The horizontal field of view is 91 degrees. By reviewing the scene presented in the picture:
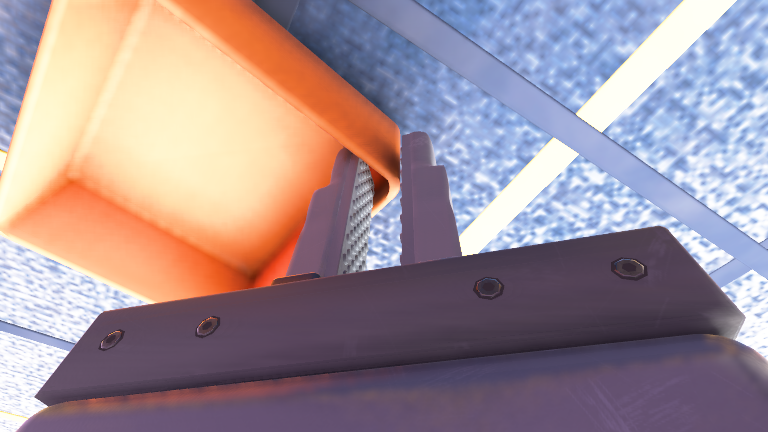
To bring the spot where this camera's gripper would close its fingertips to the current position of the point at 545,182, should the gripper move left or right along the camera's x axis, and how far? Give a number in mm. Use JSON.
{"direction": "right", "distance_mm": 83}

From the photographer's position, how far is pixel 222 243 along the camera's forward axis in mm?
228

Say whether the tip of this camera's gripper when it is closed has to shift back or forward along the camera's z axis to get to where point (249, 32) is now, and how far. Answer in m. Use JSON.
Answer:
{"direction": "back", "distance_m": 0.024}

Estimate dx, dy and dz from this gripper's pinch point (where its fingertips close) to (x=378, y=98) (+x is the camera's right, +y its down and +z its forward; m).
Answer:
(-0.004, -0.032, 0.023)

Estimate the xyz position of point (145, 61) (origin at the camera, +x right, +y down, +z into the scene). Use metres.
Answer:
(-0.103, -0.067, 0.165)

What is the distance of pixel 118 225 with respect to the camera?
20.2 cm

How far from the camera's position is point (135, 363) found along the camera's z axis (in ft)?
0.220

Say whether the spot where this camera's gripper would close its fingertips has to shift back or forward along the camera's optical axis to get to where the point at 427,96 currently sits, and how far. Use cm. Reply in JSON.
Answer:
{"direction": "forward", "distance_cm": 2.2}

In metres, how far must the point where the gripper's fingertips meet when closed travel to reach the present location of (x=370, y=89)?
0.042

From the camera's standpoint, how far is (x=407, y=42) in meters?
0.163

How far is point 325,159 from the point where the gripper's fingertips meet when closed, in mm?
48

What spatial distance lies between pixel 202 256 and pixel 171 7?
150 mm

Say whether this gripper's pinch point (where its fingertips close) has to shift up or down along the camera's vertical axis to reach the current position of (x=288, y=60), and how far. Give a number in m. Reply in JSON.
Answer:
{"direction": "up", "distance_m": 0.034}

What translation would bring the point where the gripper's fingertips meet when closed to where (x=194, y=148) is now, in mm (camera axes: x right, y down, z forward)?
(-95, -11, 35)

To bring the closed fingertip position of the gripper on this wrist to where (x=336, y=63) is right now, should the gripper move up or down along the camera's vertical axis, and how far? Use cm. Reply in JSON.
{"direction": "up", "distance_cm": 4.5}

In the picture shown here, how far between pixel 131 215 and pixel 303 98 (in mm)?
145

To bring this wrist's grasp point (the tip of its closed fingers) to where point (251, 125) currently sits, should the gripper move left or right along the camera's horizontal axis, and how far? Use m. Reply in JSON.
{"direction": "left", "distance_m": 0.064}

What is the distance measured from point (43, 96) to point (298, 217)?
0.379 ft

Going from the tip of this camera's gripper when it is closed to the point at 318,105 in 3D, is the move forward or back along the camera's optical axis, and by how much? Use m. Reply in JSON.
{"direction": "back", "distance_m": 0.022}

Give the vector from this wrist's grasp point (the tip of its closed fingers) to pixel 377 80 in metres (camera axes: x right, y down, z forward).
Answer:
(-0.004, -0.039, 0.018)
